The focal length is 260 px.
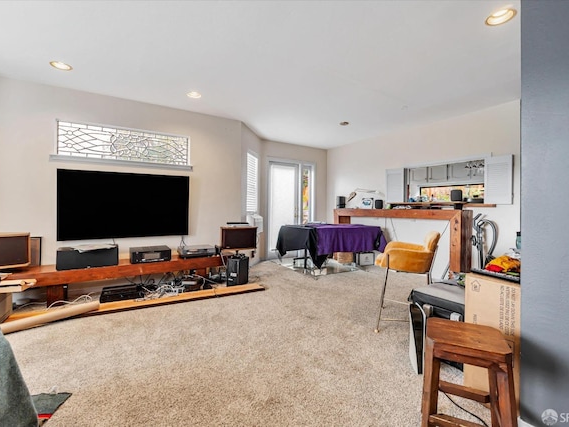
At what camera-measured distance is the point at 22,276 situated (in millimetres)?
2569

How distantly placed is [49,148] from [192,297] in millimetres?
2368

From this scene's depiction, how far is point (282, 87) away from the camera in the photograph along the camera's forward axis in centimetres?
302

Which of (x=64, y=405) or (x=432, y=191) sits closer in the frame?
(x=64, y=405)

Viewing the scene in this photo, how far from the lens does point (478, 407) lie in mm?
1379

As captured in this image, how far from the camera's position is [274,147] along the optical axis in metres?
5.49

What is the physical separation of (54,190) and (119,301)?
1.52 meters

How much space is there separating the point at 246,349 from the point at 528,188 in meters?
1.96

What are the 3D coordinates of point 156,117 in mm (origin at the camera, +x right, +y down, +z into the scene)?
(-1744, -1310, 3624)

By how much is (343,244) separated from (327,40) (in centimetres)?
276

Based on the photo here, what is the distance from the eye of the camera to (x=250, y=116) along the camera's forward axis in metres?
4.03

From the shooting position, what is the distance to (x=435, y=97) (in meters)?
3.20

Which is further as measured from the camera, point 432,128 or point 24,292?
point 432,128

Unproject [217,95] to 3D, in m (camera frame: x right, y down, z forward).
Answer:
(-0.82, -1.46, 3.26)

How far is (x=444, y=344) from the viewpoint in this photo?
1095 mm

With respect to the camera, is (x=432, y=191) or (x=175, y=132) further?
(x=432, y=191)

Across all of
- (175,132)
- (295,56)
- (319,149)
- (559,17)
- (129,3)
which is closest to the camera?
(559,17)

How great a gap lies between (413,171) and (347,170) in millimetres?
1471

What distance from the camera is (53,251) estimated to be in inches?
121

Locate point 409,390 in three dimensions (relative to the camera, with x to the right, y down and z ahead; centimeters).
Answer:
(72, 102, 151)

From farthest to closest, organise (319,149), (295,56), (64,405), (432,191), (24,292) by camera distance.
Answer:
(319,149) → (432,191) → (24,292) → (295,56) → (64,405)

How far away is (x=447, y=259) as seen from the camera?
3.93 m

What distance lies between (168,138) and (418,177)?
4.04 m
